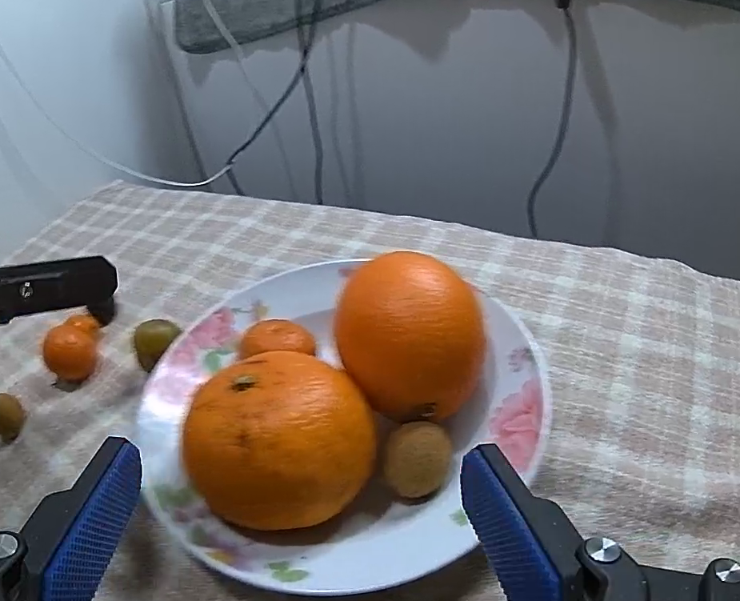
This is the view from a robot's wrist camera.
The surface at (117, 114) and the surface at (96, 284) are 47.1 cm apart.
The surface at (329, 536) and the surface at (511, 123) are 40.1 cm apart.
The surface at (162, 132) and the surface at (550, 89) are 48.7 cm apart.
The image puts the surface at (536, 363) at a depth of 20.0 cm.
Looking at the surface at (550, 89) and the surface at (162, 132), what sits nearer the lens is the surface at (550, 89).
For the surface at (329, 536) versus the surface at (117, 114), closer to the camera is the surface at (329, 536).
